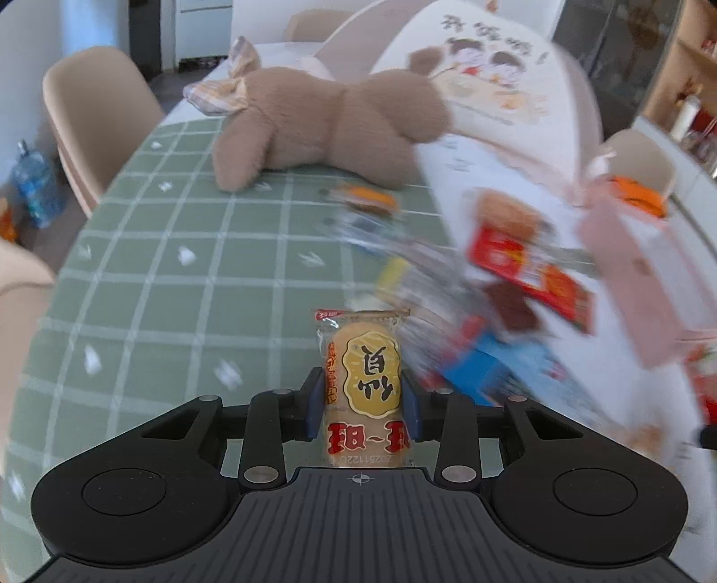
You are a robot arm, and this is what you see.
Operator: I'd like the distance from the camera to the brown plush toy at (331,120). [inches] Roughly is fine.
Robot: 11
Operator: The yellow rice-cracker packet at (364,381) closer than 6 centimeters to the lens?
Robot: No
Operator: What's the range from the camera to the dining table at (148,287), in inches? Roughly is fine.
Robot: 8
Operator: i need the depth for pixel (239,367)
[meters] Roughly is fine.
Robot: 0.19
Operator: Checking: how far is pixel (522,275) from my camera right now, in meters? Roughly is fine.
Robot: 0.27
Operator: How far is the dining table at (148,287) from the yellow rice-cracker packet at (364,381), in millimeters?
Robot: 181
